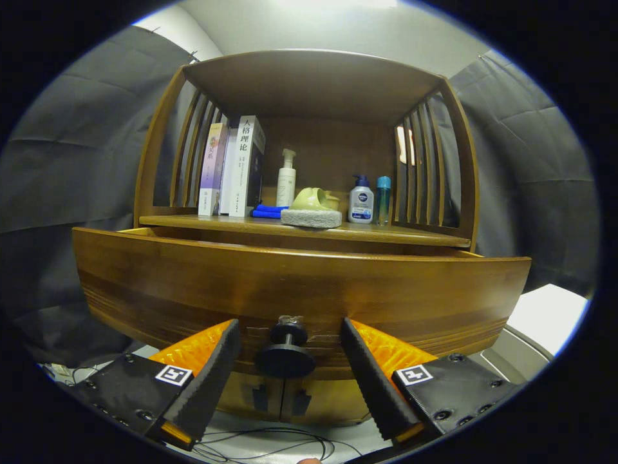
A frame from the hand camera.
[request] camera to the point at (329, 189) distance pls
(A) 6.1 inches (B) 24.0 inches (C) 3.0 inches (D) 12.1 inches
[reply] (B) 24.0 inches
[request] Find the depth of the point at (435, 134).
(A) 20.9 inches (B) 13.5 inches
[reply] (B) 13.5 inches
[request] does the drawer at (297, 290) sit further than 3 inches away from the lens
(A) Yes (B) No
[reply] (A) Yes
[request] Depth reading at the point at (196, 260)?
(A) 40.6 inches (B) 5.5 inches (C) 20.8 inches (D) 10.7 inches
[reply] (B) 5.5 inches
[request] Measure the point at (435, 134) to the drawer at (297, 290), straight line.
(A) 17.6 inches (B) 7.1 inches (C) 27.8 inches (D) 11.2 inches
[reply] (A) 17.6 inches
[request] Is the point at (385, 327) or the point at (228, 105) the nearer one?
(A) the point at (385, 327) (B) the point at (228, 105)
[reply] (A) the point at (385, 327)
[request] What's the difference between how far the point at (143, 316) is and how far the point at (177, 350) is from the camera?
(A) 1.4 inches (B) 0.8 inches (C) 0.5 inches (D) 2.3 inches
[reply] (D) 2.3 inches
